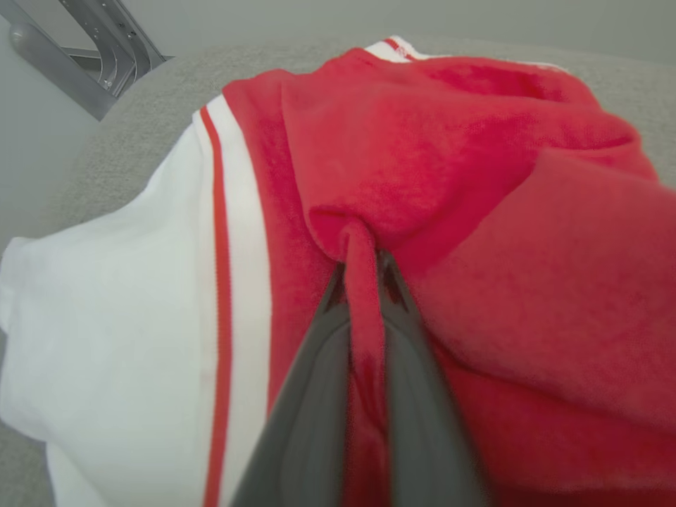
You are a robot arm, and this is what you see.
<question>From this vantage point, how far off is the point at (139, 39) (mm)?</question>
<answer>542mm</answer>
<question>For this image, determine the depth of the point at (10, 196). (Unit: mm)</question>
<answer>423mm</answer>
<question>If I'm looking through this camera, how far away is the point at (114, 39) (mm)?</question>
<answer>540mm</answer>
<question>How far is the point at (110, 141) from me, looking through this camera (mm)?</question>
<answer>170mm</answer>
